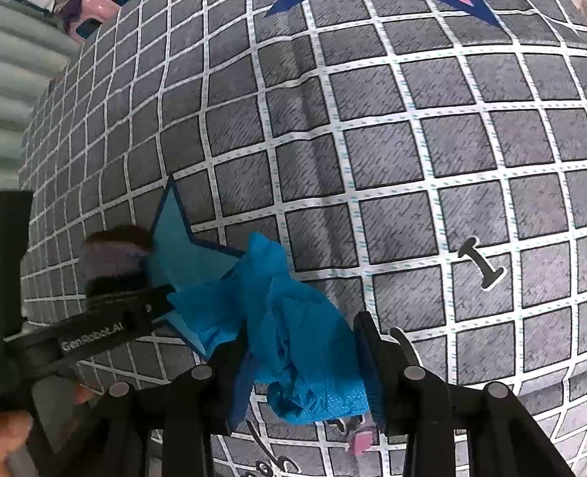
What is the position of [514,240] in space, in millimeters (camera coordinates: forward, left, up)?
(125, -126, 0)

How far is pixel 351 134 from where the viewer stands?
6.12 inches

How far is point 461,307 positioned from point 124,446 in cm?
16.5

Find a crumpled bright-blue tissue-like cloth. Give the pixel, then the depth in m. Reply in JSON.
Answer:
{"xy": [287, 323], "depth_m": 0.099}

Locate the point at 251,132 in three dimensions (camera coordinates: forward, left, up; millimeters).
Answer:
(176, 28, 70)

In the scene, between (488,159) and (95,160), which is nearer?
(488,159)

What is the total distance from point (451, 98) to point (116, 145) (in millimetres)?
282

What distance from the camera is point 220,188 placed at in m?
0.185

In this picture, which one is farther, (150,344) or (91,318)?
(150,344)

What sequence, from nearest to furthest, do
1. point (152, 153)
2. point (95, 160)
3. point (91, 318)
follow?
1. point (91, 318)
2. point (152, 153)
3. point (95, 160)

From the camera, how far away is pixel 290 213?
0.169 m

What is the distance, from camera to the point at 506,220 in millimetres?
127

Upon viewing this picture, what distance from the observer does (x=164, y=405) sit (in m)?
0.062

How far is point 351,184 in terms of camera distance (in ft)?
0.514

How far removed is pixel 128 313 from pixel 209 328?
62 millimetres

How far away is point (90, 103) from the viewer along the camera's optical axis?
0.815 ft

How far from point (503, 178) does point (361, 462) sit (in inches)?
8.49

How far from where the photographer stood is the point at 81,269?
0.825 feet
